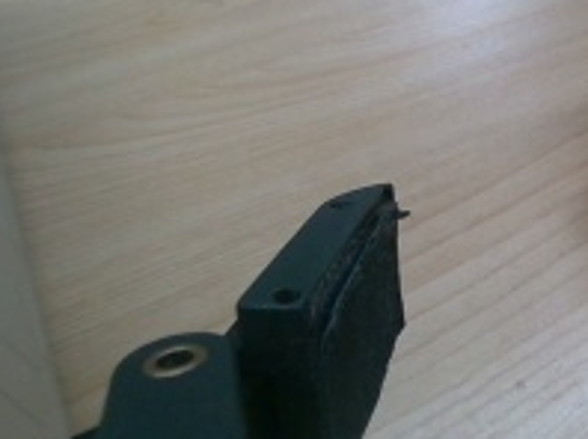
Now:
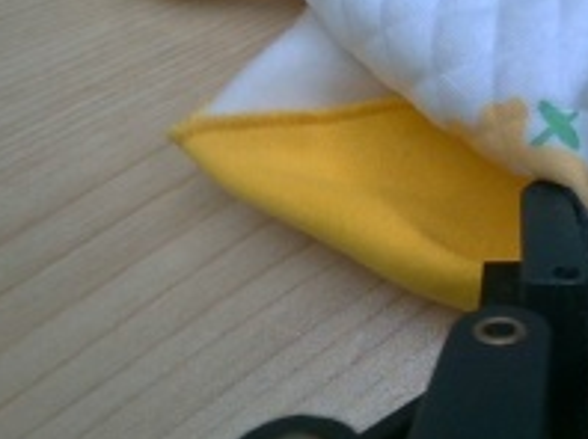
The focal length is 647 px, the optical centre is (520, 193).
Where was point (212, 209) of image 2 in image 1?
hidden
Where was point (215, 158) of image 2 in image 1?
hidden
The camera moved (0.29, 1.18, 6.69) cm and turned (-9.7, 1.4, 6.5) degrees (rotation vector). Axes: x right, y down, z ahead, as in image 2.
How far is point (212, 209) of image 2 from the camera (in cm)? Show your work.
Match in image 1: hidden, so can't triangulate
Depth ~ 13.3 cm
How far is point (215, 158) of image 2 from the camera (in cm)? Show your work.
Match in image 1: hidden, so can't triangulate
Depth ~ 12.1 cm
